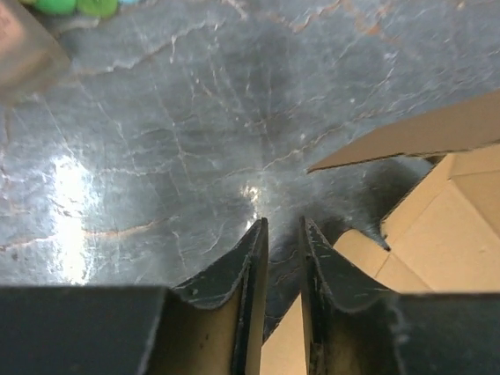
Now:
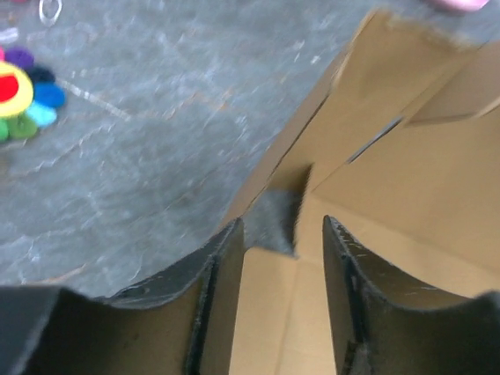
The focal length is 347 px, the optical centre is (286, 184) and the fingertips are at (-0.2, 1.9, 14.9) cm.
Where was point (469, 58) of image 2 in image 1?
out of view
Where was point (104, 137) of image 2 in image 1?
[206, 40]
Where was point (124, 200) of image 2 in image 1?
[216, 143]
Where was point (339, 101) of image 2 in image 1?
out of view
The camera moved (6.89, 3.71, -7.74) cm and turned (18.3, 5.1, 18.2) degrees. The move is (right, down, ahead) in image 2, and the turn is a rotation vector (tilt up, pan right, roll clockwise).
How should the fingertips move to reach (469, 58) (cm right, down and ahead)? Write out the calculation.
Match in image 1: out of view, so can't triangulate
Estimated depth ≈ 17.3 cm
Right of the camera = (x − centre x) × depth ÷ focal length = (469 − 286) × 17.3 ÷ 347 = 9.1 cm
Down from the camera = (y − centre y) × depth ÷ focal length = (58 − 184) × 17.3 ÷ 347 = -6.3 cm
Offset = (right, down, depth) − fingertips = (9.1, -6.3, 17.3) − (-0.2, 1.9, 14.9) = (9.3, -8.2, 2.4) cm
Between the fingers? no
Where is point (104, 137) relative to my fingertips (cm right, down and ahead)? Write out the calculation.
Match in image 1: (206, 40)
Lens distortion: small
Without the rotation = (206, 40) rotated by (-18.3, -5.1, -18.2) degrees = (156, 189)
Shift in x = 156 − 104 = 52 px
Pixels from centre = 156 − 286 = -130 px
Depth = (focal length × move right − pixels from centre × move ahead) ÷ shift = (347 × 6.89 − (-130) × (-7.74)) ÷ 52 = (2390.83 − 1006.2) ÷ 52 = 1384.63 ÷ 52 = 26.6 cm
Right of the camera ≈ -14.2 cm
Down from the camera ≈ -3.6 cm
Offset = (right, down, depth) − fingertips = (-14.2, -3.6, 26.6) − (-0.2, 1.9, 14.9) = (-14.0, -5.5, 11.7) cm
Between the fingers? no
